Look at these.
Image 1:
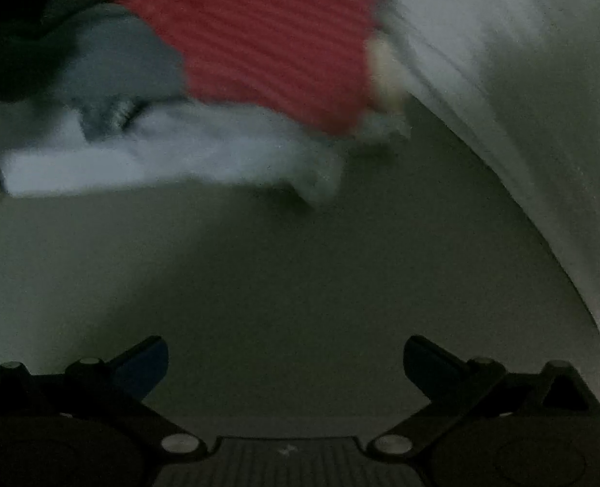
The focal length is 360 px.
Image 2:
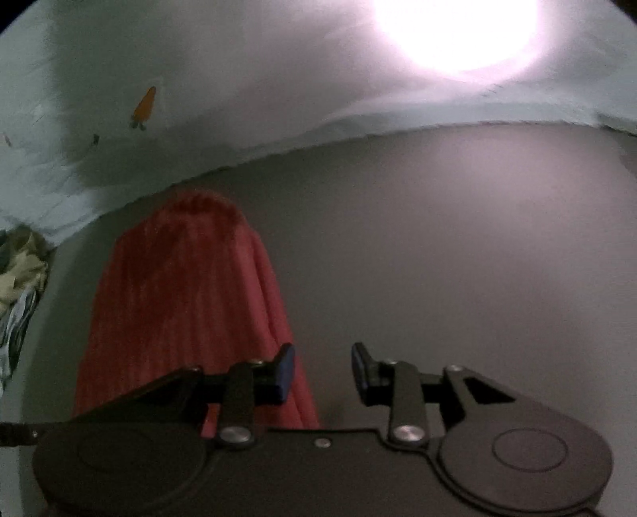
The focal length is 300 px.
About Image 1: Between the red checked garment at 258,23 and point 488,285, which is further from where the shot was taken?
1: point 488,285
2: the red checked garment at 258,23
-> 1
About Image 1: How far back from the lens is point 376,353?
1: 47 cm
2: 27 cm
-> 2
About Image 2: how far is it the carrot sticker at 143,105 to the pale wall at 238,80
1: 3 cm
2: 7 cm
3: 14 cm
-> 3
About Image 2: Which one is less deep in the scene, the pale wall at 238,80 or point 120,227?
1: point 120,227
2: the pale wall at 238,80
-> 2
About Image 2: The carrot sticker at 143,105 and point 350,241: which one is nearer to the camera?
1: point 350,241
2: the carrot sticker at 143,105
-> 1
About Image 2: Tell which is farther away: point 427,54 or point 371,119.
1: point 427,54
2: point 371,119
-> 2
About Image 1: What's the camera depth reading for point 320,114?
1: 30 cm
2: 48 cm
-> 1
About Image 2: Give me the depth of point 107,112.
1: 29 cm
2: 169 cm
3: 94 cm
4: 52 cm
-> 1
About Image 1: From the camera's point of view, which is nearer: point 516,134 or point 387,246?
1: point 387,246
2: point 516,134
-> 1
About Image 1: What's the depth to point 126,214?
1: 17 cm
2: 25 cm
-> 2
